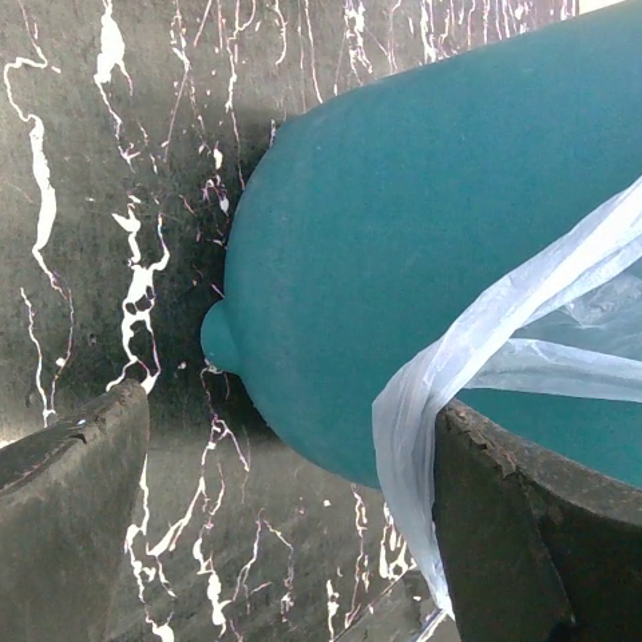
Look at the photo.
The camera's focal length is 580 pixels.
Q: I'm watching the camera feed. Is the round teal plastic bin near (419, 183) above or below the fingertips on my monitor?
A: Above
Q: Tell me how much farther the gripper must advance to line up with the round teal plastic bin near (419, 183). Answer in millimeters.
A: 82 millimeters
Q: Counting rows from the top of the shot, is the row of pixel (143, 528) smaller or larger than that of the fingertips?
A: Larger
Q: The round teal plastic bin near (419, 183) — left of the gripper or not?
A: No
